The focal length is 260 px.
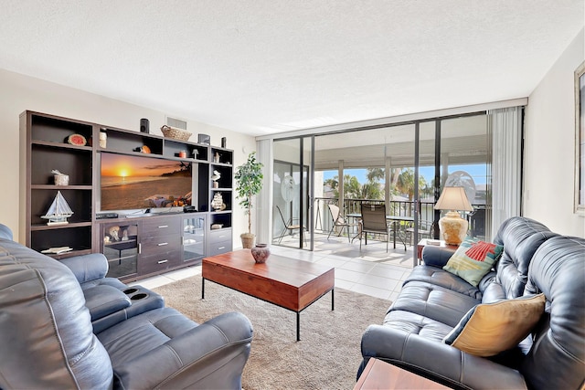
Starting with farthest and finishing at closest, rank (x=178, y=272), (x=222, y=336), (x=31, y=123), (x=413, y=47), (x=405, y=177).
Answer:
(x=405, y=177), (x=178, y=272), (x=31, y=123), (x=413, y=47), (x=222, y=336)

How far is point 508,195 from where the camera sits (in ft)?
11.2

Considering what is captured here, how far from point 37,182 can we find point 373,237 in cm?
615

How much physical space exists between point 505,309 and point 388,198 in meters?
5.73

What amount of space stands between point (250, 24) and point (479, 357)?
2.33 metres

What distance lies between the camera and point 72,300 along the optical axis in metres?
0.74

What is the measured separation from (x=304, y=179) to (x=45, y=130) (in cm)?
392

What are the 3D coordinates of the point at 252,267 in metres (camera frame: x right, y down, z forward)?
(-0.39, 0.71, 2.55)

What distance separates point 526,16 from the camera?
5.80 feet

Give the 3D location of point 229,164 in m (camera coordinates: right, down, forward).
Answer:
(-1.11, -0.53, 4.59)

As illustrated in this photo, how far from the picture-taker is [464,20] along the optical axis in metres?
1.82

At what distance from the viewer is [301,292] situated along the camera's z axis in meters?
2.06

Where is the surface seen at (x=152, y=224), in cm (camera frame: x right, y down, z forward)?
(-186, 39, 344)

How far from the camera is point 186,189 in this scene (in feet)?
13.4

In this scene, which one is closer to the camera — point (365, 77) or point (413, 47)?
point (413, 47)

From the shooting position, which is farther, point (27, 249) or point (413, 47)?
point (413, 47)

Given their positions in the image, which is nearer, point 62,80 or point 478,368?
point 478,368

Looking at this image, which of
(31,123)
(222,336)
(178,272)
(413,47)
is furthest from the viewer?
(178,272)

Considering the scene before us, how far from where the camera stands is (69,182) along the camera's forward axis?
3.04 m

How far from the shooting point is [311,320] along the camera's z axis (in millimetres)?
2359

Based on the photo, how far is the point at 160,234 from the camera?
11.6ft

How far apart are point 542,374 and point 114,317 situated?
2.01m

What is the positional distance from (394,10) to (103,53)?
7.93ft
